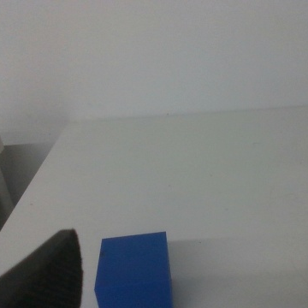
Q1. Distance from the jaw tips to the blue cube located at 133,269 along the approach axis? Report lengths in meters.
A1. 0.130 meters

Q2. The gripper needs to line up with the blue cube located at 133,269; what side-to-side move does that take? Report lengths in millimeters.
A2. left: 42 millimeters

